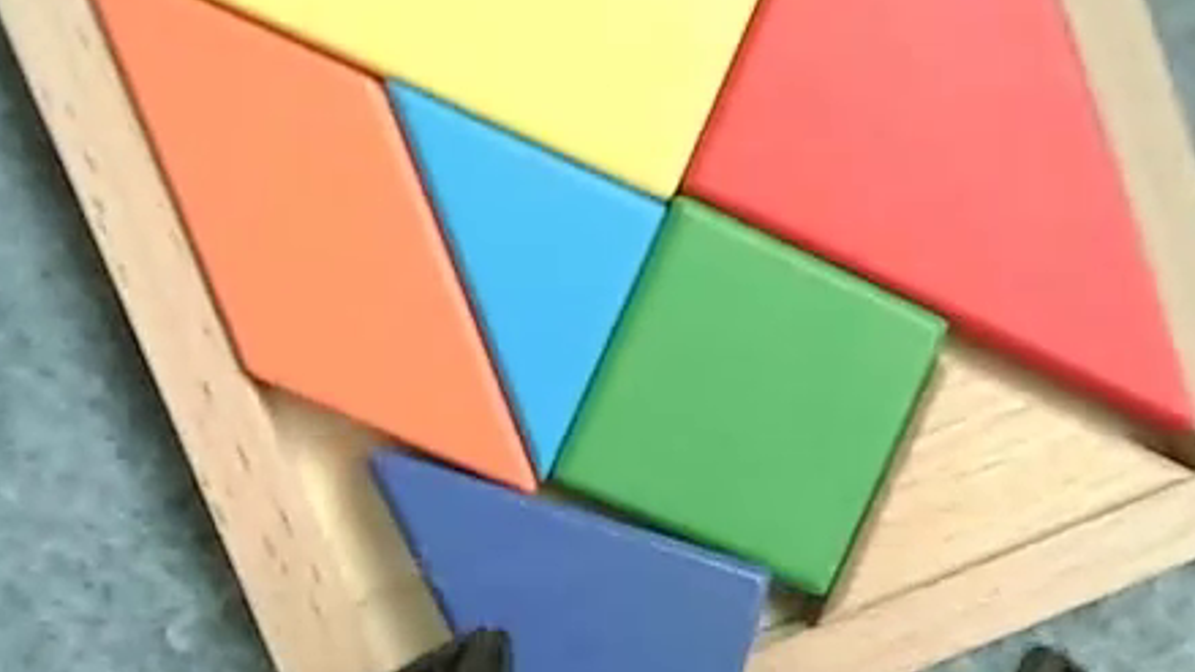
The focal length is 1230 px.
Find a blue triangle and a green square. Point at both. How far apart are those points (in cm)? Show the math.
Blue triangle: at (548, 238), depth ≈ 13.6 cm
Green square: at (760, 379), depth ≈ 14.0 cm
Gap in the image plane ≈ 2.9 cm
Depth gap = 14.0 − 13.6 = 0.4 cm
Total distance = √(gap in the image plane² + depth gap²) = √(2.9² + 0.4²) = 2.9 cm
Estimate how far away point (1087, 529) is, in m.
0.15
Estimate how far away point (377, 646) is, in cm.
14.2
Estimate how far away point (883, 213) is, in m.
0.14
